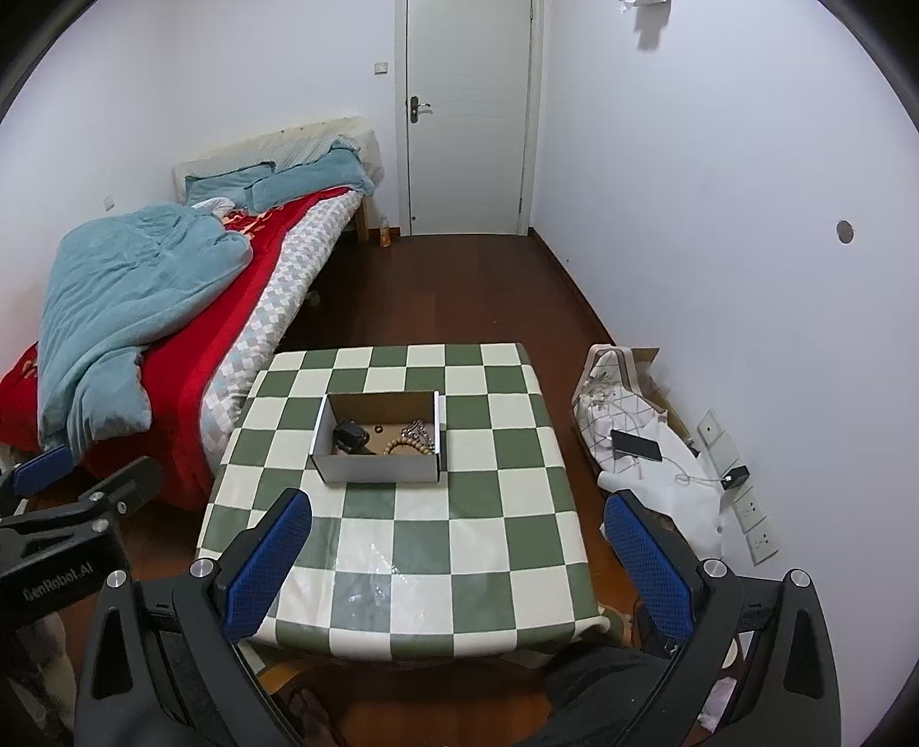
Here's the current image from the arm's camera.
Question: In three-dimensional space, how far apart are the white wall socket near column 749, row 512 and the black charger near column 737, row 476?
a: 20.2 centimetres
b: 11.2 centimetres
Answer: b

